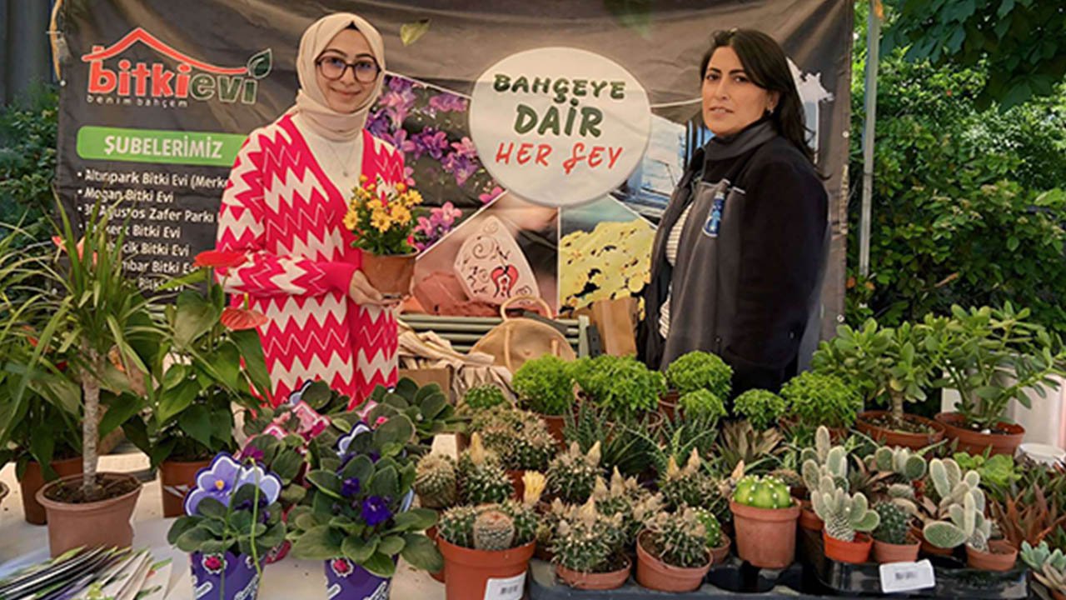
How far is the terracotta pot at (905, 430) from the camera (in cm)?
168.8
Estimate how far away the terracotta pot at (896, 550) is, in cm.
114.1
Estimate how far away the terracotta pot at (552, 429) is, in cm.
167.7
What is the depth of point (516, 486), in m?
1.371
